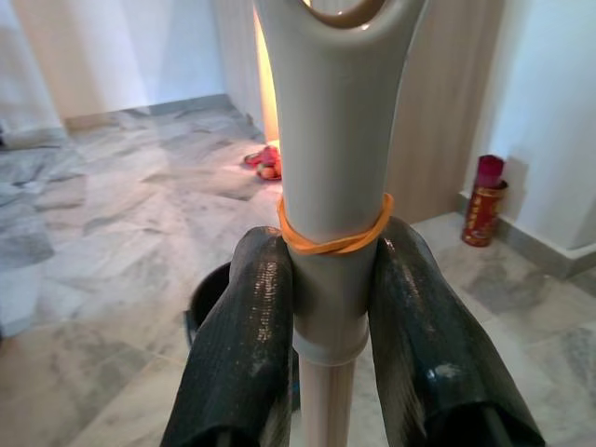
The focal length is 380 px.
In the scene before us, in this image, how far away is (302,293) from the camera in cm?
8.2

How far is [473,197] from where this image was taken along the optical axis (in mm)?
1247

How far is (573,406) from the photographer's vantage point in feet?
2.859

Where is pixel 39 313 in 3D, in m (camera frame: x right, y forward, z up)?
(-0.792, 1.145, -0.272)

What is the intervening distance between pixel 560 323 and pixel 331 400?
45.73 inches

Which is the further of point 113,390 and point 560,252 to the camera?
point 560,252

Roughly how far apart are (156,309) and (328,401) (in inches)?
44.50

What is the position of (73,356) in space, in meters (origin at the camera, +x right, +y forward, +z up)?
(-0.609, 1.011, -0.355)

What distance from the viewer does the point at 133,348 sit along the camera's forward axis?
1.024m

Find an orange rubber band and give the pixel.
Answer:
(338, 244)

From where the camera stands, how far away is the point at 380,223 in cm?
7.7

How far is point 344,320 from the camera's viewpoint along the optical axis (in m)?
0.090

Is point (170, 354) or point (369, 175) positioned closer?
point (369, 175)

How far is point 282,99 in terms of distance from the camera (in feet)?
0.210

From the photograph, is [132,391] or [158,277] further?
[158,277]

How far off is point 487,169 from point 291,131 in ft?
4.119

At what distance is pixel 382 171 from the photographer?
7.1 centimetres

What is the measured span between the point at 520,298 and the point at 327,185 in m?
1.237
